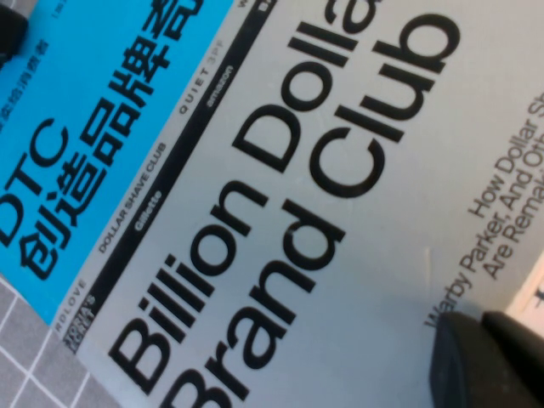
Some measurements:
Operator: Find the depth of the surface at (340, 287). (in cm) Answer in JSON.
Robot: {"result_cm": 13.8}
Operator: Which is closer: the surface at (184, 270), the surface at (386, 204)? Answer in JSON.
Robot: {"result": "surface at (386, 204)"}
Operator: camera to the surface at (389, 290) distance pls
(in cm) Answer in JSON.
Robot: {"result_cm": 13.3}
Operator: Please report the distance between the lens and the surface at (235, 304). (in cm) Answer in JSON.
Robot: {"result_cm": 14.9}
